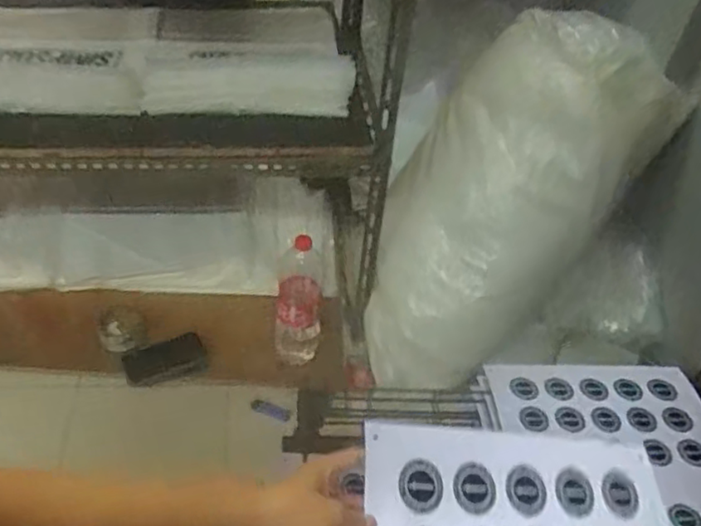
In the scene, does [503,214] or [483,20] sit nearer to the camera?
[503,214]

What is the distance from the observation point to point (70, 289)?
1.37 metres

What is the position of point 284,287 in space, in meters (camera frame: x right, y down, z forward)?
(-0.132, 0.050, 1.252)

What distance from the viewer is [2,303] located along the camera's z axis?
1.32m

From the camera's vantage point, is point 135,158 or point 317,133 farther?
point 317,133

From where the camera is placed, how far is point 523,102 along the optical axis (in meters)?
1.22

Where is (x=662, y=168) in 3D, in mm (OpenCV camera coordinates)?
(609, -180, 1363)

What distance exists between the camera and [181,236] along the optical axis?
147.3cm

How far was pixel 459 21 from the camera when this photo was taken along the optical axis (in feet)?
5.79

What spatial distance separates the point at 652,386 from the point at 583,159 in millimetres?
393

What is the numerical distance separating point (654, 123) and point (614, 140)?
0.345 feet

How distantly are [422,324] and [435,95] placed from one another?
22.85 inches

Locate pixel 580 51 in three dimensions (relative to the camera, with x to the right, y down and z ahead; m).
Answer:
(0.388, -0.357, 1.193)

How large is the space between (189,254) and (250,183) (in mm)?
229

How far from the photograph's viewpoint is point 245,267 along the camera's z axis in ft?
4.86

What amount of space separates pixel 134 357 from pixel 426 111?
908 mm

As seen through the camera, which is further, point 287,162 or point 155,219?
point 155,219

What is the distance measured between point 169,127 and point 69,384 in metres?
0.55

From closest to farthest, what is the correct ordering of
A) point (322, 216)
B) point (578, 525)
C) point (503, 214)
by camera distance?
point (578, 525) → point (503, 214) → point (322, 216)

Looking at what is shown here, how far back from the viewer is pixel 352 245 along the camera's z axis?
5.397 ft

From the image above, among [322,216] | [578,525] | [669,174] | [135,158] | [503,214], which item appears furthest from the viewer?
[322,216]

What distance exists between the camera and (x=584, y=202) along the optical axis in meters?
1.21

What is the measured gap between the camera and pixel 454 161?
1.30 meters
